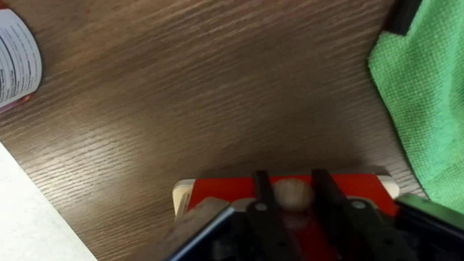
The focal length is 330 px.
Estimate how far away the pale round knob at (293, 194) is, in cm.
16.5
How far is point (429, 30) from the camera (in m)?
0.17
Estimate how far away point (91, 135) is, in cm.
22.1
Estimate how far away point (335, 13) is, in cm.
17.8
